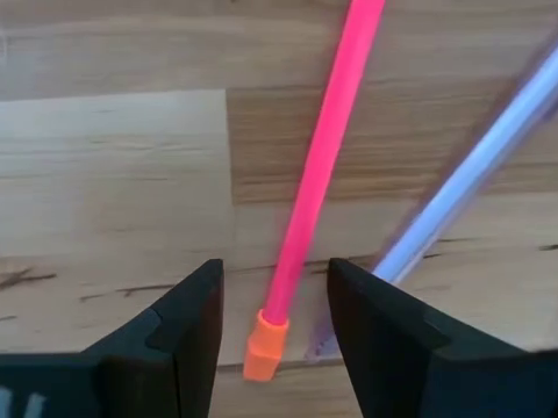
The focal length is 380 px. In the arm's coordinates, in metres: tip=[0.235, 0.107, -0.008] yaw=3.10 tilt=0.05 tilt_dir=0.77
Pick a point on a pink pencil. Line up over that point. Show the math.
Pink pencil: at (266, 338)
Spot straight below the gripper: (281, 271)
Error right in the picture ≈ -0.004 m
Error up in the picture ≈ -0.022 m
Picture right, in the arm's axes = (cos(yaw), sin(yaw)) = (cos(3.10), sin(3.10)) = (-0.999, 0.042)
Picture up, in the arm's axes = (-sin(yaw), cos(yaw)) = (-0.042, -0.999)
Move = error right * picture right + error up * picture up = -0.004 * (-0.999, 0.042) + (-0.022) * (-0.042, -0.999) = (0.005, 0.022) m
New position = tip + move = (0.235, 0.107) + (0.005, 0.022) = (0.240, 0.129) m
Distance to move = sqrt(0.005^2 + 0.022^2) = 0.023 m
Already lined up (within 0.02 m)? 0.023 >= 0.02, so no
